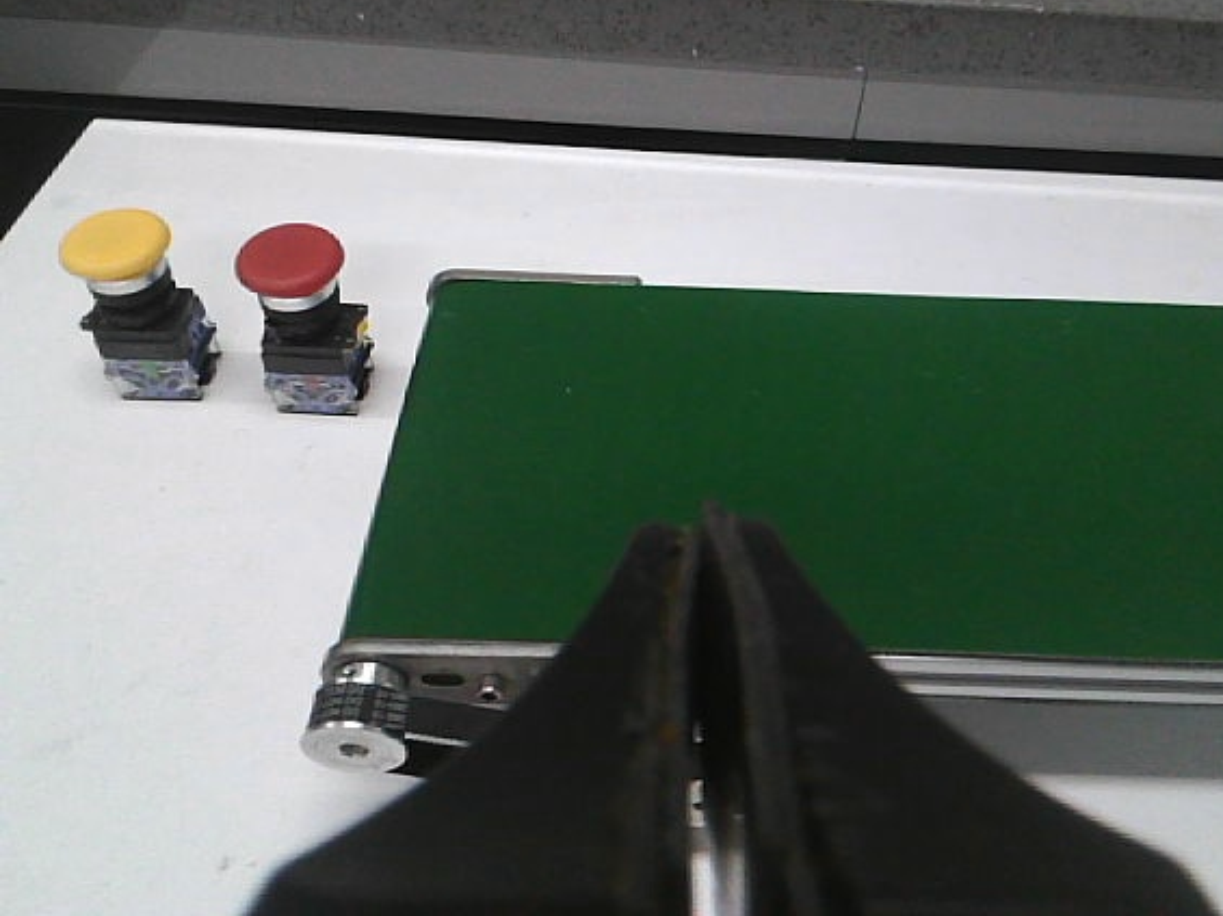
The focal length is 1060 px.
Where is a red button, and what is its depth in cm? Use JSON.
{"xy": [291, 260], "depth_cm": 39.7}
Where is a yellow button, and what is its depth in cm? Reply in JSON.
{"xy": [122, 243], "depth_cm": 39.9}
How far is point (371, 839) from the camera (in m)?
0.062
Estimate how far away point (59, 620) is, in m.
0.371
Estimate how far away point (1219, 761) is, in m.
0.352
